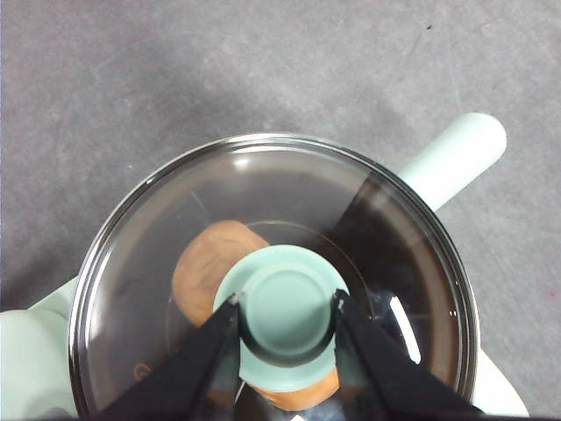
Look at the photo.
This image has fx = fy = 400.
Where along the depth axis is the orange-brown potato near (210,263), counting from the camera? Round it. Maybe 0.18m.
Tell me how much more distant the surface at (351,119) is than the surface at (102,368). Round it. Something like 0.19m.
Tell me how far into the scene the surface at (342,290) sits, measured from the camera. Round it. Around 0.12m.
